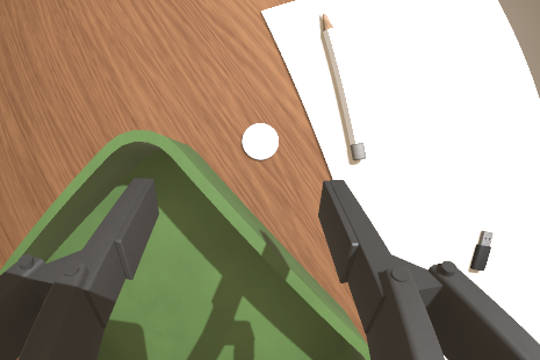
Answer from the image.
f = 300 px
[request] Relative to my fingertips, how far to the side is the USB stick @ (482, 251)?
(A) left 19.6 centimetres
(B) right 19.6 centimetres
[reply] B
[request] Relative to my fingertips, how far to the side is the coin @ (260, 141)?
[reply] right 1.3 centimetres
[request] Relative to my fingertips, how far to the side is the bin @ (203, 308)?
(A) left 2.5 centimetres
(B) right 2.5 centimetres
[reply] A
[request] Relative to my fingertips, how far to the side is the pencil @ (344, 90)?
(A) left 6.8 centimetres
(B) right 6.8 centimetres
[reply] B
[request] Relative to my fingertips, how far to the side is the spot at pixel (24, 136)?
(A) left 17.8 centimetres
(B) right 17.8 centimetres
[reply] A
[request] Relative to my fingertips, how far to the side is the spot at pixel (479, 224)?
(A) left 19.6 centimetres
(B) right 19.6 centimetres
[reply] B
